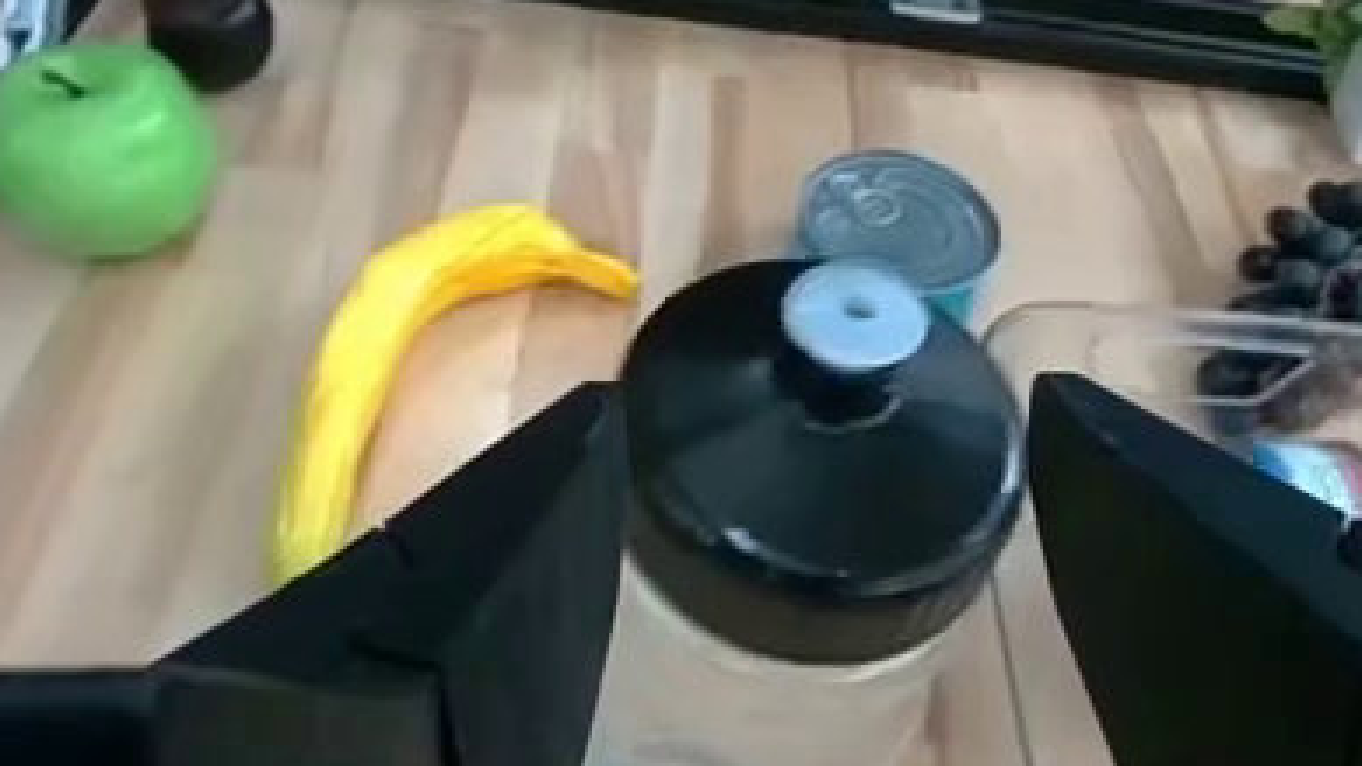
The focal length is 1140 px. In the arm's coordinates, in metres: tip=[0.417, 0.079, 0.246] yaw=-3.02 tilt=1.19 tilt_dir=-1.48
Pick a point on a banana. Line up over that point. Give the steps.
Banana: pixel (495, 250)
Spot straight below the gripper: below the image
Offset right in the image ≈ -0.087 m
Offset up in the image ≈ 0.252 m
Image right, in the arm's axes = (cos(yaw), sin(yaw)) = (cos(-3.02), sin(-3.02)) = (-0.993, -0.121)
Image up, in the arm's axes = (-sin(yaw), cos(yaw)) = (0.121, -0.993)
Move = offset right · image right + offset up · image up = -0.087 · (-0.993, -0.121) + 0.252 · (0.121, -0.993) = (0.117, -0.240) m
Target = tip + move = (0.417, 0.079) + (0.117, -0.240) = (0.534, -0.161) m
Length of the move = √(0.117² + (-0.240)²) = 0.267 m
Lined up already (within 0.02 m)? 0.267 ≥ 0.02, so no
